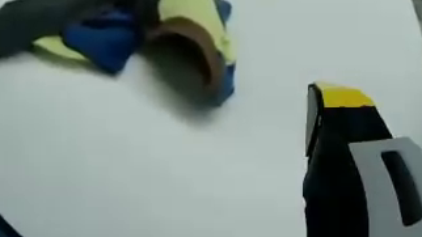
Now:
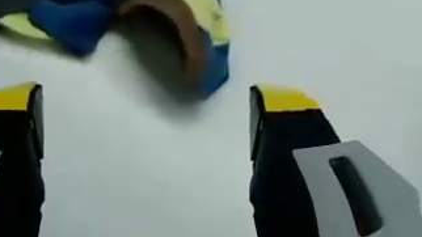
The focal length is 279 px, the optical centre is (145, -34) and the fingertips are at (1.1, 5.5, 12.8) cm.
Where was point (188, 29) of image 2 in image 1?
[210, 53]
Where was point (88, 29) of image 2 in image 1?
[119, 51]
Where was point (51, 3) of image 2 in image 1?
[83, 28]
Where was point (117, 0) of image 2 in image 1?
[143, 27]
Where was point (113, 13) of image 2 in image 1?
[139, 38]
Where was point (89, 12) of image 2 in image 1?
[118, 37]
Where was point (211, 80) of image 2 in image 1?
[223, 93]
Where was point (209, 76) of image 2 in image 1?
[222, 90]
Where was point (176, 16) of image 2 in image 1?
[201, 42]
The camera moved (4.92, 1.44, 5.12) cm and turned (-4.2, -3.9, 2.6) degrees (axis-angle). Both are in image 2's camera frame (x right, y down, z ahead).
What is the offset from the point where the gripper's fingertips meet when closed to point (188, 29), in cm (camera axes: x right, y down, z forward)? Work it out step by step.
In image 1: (210, 53)
Lens distortion: too large to triangulate
Depth ~ 18.4 cm
Right of the camera ~ 2.9 cm
Down from the camera ~ 4.3 cm
From the fingertips = (right, down, depth) - fingertips = (2.9, 4.3, 18.4) - (1.1, 5.5, 12.8) = (1.8, -1.2, 5.6) cm
Between the fingers? no
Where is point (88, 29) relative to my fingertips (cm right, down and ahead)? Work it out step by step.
In image 1: (119, 51)
Lens distortion: small
With the camera's turn undone = (119, 51) rotated by (4.2, 3.9, -2.6) degrees = (142, 29)
Shift in x = 142 - 88 = 54 px
Pixels from centre = 142 - 145 = -3 px
Depth = (focal length * move right - pixels from centre * move ahead) / shift = (279 * 4.92 - (-3) * 5.12) / 54 = (1372.68 - (-15.36)) / 54 = 1388.04 / 54 = 25.7 cm
Right of the camera ~ -5.5 cm
Down from the camera ~ 6.0 cm
From the fingertips = (right, down, depth) - fingertips = (-5.5, 6.0, 25.7) - (1.1, 5.5, 12.8) = (-6.6, 0.5, 12.9) cm
Between the fingers? no
